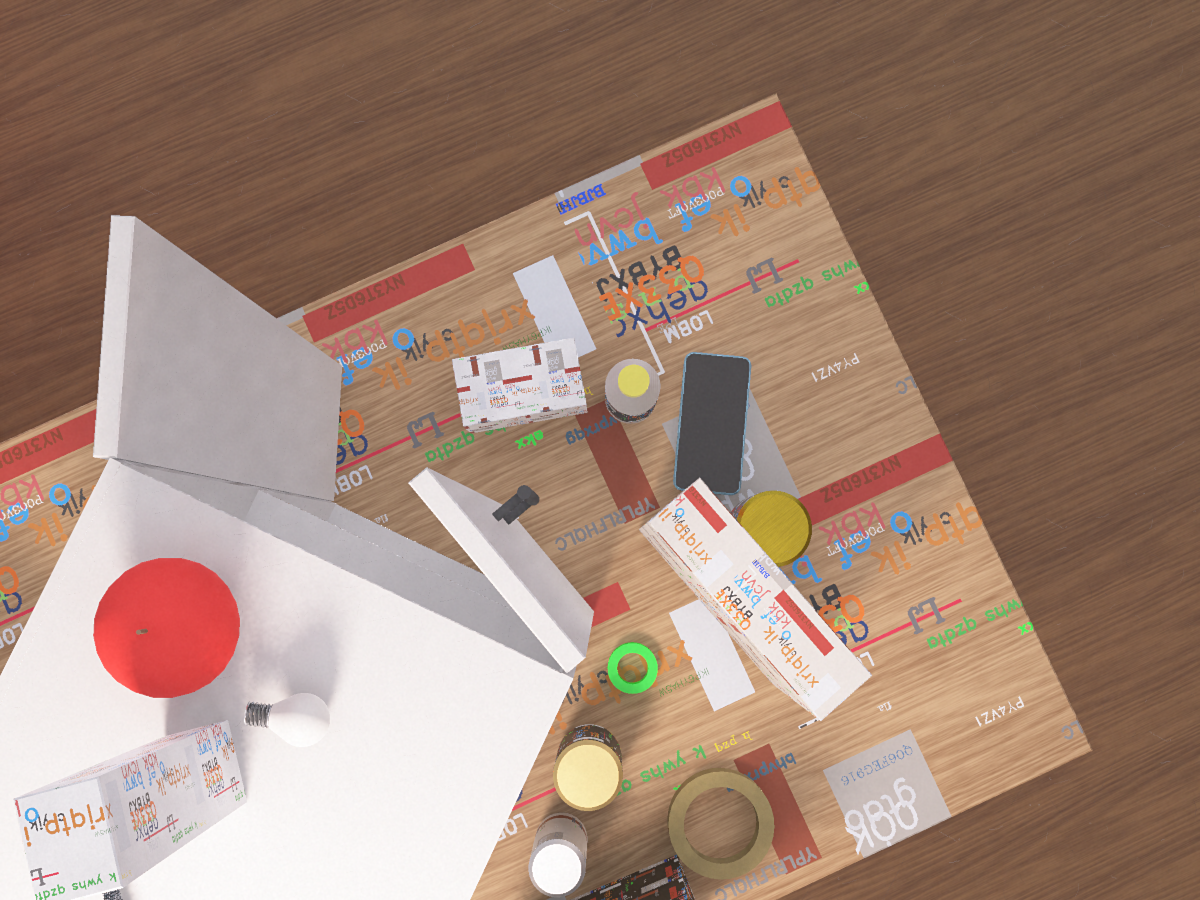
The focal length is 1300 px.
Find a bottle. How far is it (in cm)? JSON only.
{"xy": [631, 390], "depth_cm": 123.5}
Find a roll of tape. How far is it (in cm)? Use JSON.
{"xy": [642, 682], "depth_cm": 133.4}
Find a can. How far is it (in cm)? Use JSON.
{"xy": [776, 524], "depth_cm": 125.6}
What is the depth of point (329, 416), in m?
1.33
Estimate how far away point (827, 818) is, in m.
1.34
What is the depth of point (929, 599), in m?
1.36
